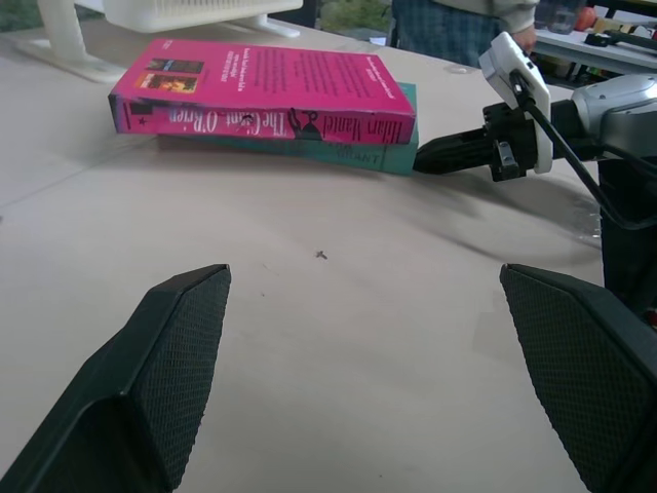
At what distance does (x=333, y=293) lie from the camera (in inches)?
9.31

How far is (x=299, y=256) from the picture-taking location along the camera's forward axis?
10.17 inches

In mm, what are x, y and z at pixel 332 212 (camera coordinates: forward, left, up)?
(302, -2, 27)

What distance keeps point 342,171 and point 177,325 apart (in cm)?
29.5

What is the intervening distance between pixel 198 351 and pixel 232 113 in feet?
0.860

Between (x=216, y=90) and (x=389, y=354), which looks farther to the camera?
(x=216, y=90)

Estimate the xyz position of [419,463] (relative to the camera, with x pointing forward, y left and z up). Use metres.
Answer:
(0.162, -0.036, -0.087)

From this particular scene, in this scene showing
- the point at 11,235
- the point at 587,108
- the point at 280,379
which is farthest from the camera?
the point at 587,108

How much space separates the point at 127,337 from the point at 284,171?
0.287 meters

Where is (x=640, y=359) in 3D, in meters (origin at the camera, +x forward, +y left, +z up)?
(0.059, -0.046, -0.017)

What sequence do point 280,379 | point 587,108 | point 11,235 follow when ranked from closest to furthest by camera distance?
point 280,379 < point 11,235 < point 587,108

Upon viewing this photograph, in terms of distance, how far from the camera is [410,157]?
1.150 ft

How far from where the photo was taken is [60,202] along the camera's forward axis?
0.899 ft

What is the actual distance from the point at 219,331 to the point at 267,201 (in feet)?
0.719

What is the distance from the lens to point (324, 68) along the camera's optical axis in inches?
15.25

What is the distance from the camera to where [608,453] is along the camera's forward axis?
0.063 meters

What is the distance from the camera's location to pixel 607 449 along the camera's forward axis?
0.063 meters

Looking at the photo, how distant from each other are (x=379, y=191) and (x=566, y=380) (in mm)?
266

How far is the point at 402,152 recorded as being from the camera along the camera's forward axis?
347mm

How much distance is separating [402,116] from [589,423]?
0.961ft

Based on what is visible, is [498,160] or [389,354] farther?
[498,160]

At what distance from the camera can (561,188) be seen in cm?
36.4

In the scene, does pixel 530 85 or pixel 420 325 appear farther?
pixel 530 85
